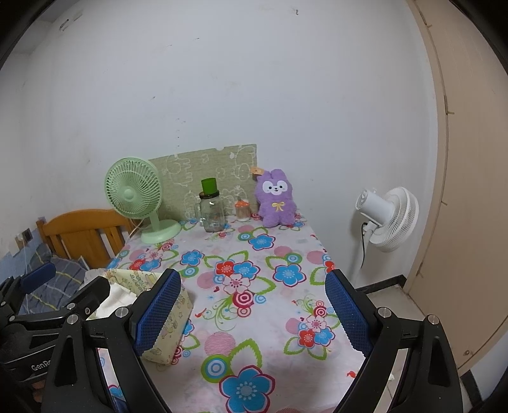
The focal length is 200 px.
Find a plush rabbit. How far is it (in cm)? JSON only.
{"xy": [276, 199], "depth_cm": 67.9}
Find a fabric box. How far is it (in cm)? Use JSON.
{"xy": [168, 334], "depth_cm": 26.3}
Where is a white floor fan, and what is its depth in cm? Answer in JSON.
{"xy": [387, 216], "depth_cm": 64.8}
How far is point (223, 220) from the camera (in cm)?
69.8
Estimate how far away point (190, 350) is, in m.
0.283
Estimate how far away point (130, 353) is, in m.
0.047
